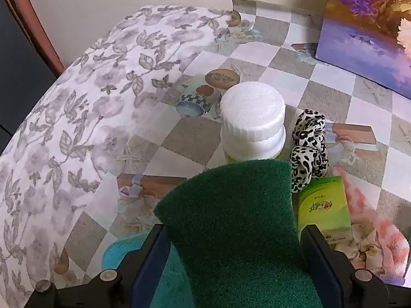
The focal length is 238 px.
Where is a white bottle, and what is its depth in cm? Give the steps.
Pixel: (254, 122)
Endpoints: (221, 122), (284, 121)
Apparent size = √((284 − 221)² + (122 − 121)²) = 63 px
True size ≈ 4.7 cm
Distance from the camera = focal length × true size ÷ apparent size = 238 × 4.7 ÷ 63 = 17.8 cm
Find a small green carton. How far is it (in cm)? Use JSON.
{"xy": [323, 206], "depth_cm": 19.8}
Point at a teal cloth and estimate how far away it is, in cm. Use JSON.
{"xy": [165, 292], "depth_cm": 13.4}
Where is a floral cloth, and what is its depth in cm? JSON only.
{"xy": [79, 115], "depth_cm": 33.3}
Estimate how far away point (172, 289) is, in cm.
13.5
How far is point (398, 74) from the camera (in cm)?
27.9
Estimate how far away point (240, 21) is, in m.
0.391
